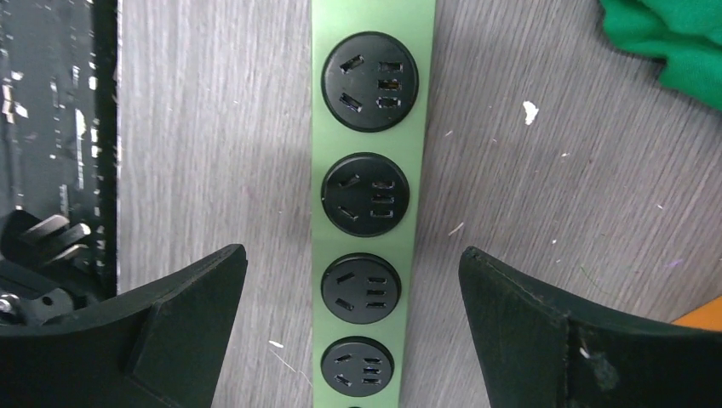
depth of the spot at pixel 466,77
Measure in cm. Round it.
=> 16 centimeters.
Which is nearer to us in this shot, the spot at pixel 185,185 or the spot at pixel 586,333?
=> The spot at pixel 586,333 is closest.
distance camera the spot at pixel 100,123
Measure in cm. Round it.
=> The spot at pixel 100,123 sits about 18 centimeters away.
